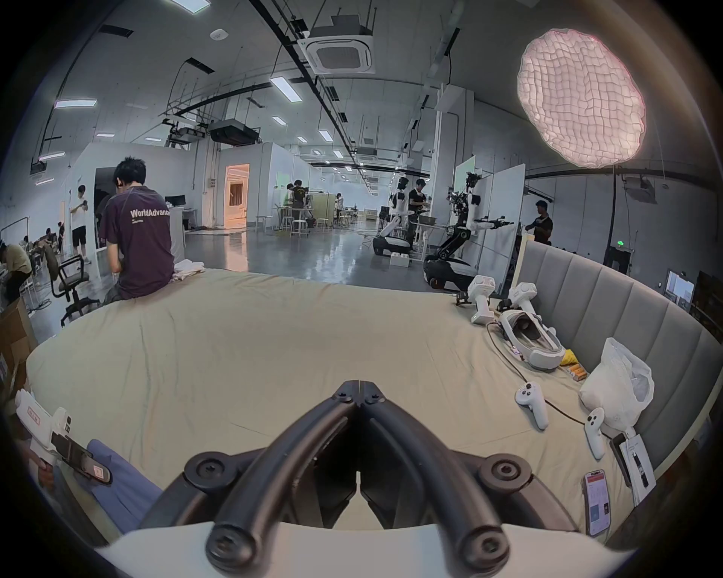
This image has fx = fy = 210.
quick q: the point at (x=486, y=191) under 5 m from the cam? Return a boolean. True
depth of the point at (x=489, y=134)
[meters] 4.76 m
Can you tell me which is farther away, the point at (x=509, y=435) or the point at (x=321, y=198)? The point at (x=321, y=198)
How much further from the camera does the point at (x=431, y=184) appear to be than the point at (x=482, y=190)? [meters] 2.05 m
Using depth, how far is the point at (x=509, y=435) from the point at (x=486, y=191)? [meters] 3.66 m
